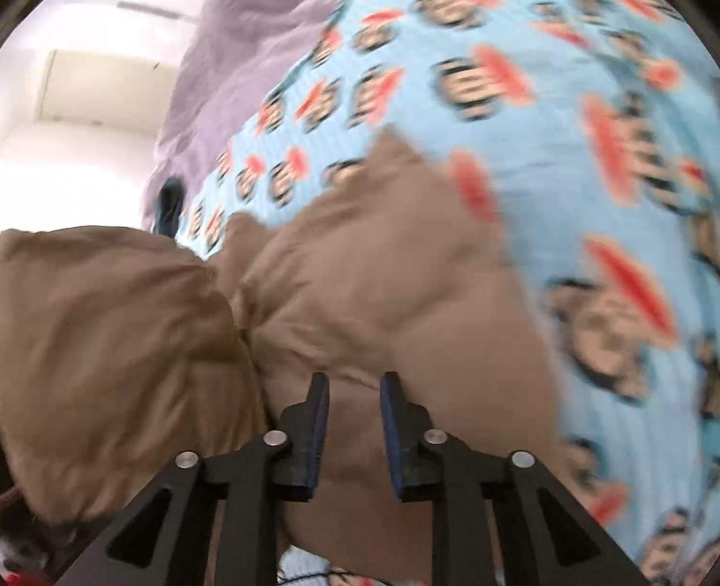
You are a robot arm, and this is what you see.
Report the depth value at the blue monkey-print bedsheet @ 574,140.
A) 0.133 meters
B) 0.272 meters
A
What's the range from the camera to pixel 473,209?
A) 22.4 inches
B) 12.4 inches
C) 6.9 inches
C
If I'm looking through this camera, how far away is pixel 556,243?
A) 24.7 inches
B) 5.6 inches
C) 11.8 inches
B
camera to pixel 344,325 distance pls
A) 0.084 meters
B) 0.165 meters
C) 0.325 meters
B
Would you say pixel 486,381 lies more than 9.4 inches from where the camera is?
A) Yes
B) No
B
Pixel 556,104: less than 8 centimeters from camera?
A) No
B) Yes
A
